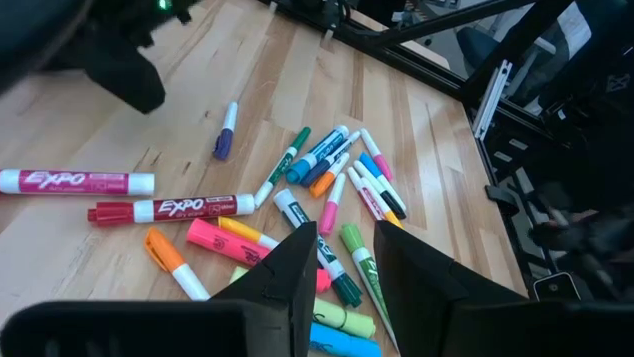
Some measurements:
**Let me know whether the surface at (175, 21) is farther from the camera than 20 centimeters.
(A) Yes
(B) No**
(A) Yes

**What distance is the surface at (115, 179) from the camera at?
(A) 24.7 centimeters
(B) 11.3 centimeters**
(A) 24.7 centimeters

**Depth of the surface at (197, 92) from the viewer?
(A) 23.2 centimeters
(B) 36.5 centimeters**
(B) 36.5 centimeters

